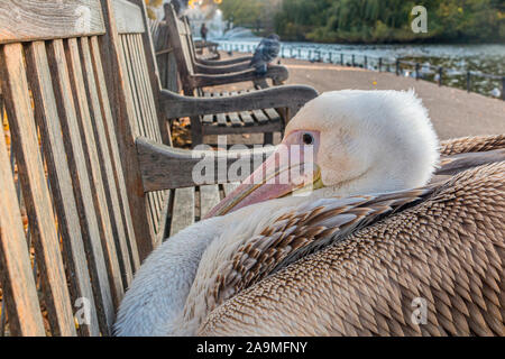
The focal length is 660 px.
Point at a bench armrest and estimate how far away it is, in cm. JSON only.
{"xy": [236, 101], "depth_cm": 177.9}
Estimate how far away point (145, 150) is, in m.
1.275
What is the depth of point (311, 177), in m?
1.200
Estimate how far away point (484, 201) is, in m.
0.955
